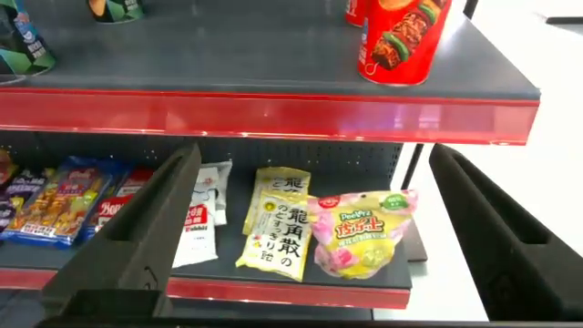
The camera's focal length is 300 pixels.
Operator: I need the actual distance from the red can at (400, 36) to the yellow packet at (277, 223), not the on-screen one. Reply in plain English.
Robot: Roughly 477 millimeters in a straight line.
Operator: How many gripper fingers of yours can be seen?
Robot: Two of my gripper fingers can be seen.
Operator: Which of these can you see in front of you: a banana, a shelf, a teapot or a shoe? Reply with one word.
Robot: Shelf
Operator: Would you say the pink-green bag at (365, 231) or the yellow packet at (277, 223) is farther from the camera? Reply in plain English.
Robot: The farther one is the yellow packet.
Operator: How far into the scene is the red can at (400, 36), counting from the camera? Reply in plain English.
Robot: It's 233 millimeters away.
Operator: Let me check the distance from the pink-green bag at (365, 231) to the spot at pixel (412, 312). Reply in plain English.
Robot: I get 699 millimeters.
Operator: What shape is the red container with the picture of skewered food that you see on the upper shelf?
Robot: A cylinder
